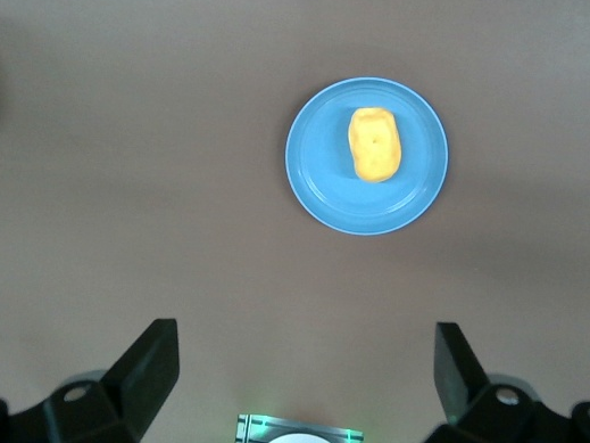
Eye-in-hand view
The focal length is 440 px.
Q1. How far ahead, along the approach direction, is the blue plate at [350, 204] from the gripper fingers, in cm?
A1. The blue plate at [350, 204]: 40.5 centimetres.

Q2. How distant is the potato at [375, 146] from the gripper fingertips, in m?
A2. approx 0.353 metres

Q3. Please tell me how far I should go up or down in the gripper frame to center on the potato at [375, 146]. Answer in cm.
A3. Go 4.9 centimetres up.

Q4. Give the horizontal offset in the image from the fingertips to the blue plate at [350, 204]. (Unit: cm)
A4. Roughly 2.9 centimetres right.

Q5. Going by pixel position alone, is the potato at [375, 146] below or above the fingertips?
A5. The potato at [375, 146] appears above the fingertips in the picture.

